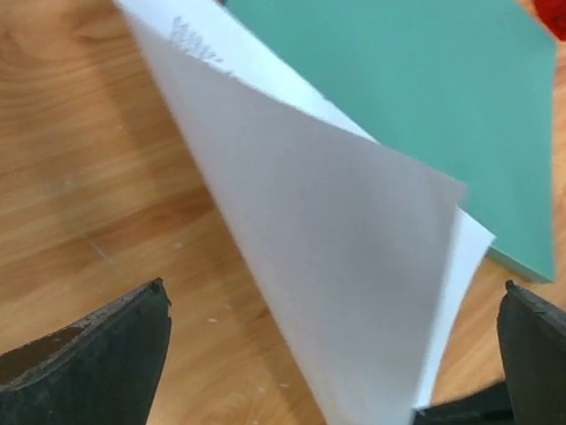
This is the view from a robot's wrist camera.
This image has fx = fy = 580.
Query: the camera and pixel (440, 3) more than 200 millimeters apart? True or false?
Result: true
Query: How far into the scene is pixel (74, 96), counting from the camera?
Result: 268 millimeters
Query: Assess if pixel (59, 289) is at a larger distance from the camera than pixel (481, 327). True or false?
Result: false
Query: Less than 740 millimeters between the lens and pixel (468, 100)? True or false?
Result: true
Query: Estimate the camera's range to pixel (500, 285).
Result: 419 millimeters
Query: i need the depth for pixel (418, 38)
Result: 400 millimeters
